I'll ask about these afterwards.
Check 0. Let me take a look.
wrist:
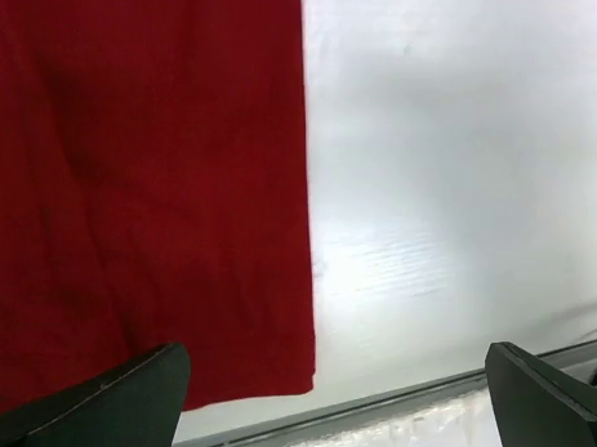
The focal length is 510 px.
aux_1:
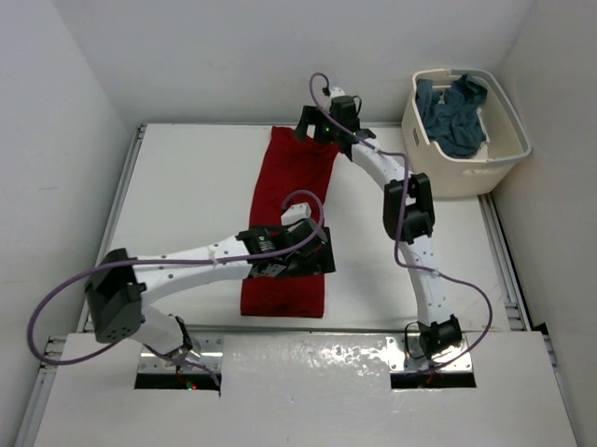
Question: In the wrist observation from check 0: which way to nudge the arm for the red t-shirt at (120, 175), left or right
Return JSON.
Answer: {"answer": "left"}

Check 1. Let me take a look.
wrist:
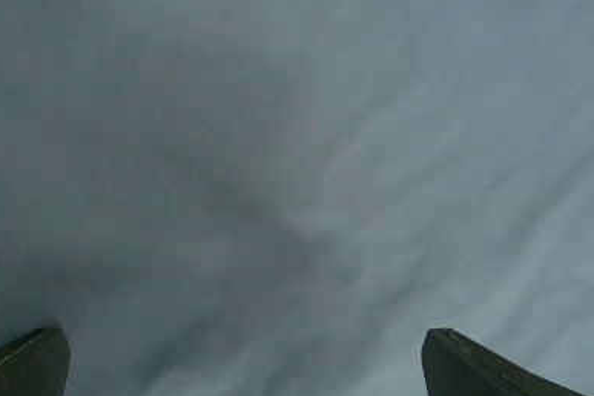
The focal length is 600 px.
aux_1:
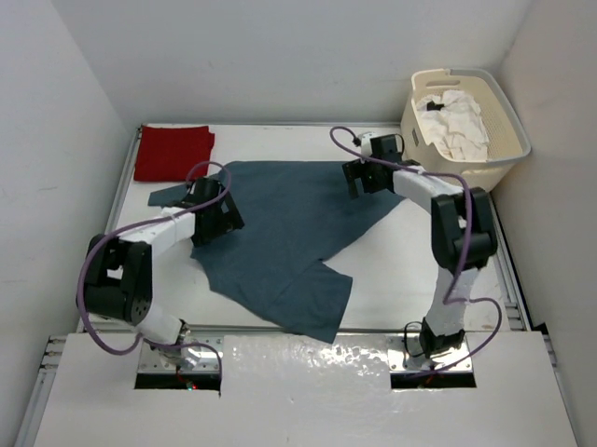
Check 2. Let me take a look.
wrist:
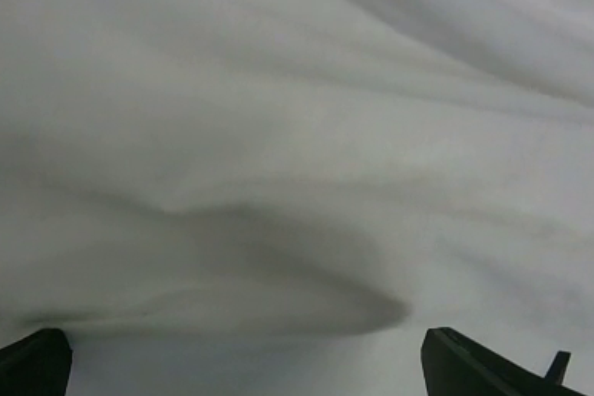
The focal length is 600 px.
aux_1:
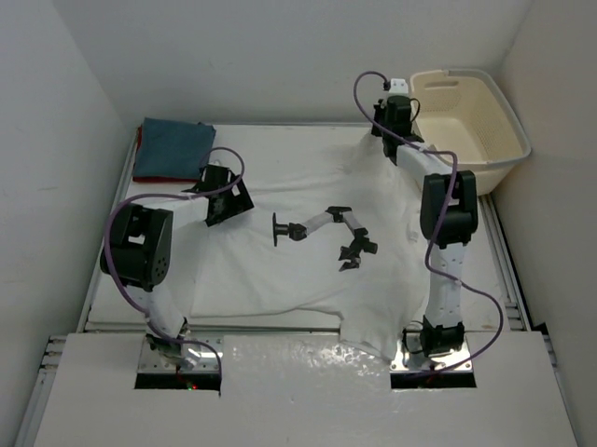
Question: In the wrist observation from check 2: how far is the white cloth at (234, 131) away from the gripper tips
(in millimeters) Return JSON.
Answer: {"answer_mm": 52}

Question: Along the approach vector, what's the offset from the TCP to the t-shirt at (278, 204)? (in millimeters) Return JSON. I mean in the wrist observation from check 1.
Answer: {"answer_mm": 42}

